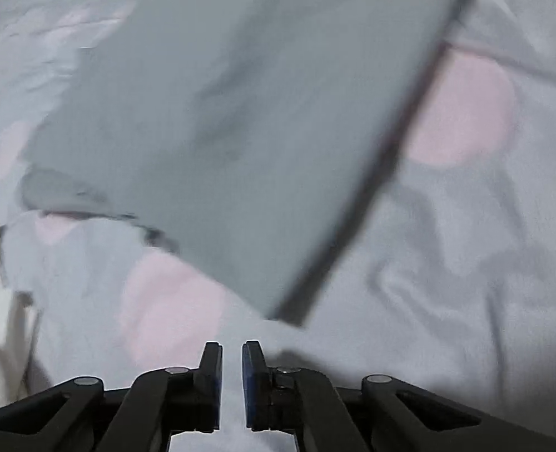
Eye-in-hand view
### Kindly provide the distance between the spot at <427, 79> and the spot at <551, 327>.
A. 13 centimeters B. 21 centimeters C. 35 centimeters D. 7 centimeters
A.

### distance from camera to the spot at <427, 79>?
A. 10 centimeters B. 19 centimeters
B.

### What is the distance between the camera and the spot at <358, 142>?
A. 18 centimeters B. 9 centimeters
A.

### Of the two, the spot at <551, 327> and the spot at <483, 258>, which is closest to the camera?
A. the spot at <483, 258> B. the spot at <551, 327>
B.

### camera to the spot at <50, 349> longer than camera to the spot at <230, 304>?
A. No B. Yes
B.

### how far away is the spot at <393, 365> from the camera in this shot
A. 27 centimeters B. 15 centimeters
B.

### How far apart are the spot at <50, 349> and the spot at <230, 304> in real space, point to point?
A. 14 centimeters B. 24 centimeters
A.

